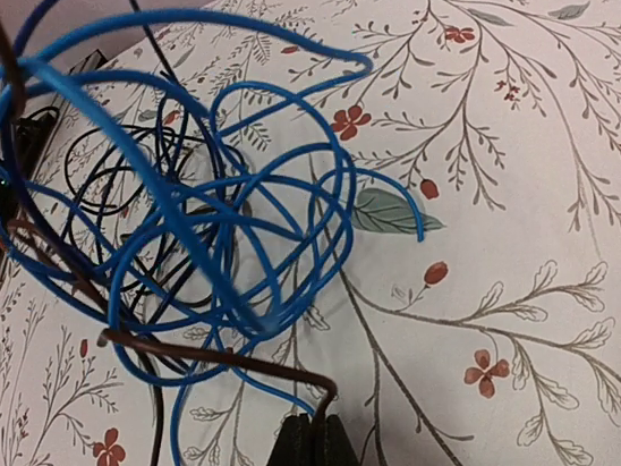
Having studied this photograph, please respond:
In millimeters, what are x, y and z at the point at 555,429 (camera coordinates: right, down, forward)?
(62, 50, 76)

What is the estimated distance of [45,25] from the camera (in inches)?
13.37

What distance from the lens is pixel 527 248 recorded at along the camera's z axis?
103mm

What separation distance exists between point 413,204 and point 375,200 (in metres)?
0.014

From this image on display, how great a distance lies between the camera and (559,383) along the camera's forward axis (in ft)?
0.266

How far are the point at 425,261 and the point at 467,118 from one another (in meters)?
0.061

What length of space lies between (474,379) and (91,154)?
25.7 centimetres

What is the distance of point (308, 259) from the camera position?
128 millimetres

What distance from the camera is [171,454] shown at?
0.108 metres

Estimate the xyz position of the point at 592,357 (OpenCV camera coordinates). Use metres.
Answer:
(0.075, 0.033, 0.080)

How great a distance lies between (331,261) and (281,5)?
21.0 centimetres

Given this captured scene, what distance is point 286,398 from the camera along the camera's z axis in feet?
0.348

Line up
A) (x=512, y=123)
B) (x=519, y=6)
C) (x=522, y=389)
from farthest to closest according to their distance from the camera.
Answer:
(x=519, y=6) > (x=512, y=123) > (x=522, y=389)

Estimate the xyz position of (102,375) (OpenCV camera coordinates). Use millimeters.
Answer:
(-85, 58, 135)

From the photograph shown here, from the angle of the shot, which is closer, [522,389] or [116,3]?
[522,389]

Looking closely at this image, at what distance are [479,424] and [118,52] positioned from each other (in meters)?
0.488

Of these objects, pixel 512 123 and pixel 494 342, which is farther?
pixel 512 123

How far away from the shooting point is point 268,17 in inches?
9.39

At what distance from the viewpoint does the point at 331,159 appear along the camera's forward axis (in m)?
0.148

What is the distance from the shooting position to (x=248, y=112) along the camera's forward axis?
0.604 feet

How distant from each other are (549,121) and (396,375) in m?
0.105

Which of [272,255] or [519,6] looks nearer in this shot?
[272,255]

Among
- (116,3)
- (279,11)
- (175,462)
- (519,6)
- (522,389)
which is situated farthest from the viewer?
(116,3)
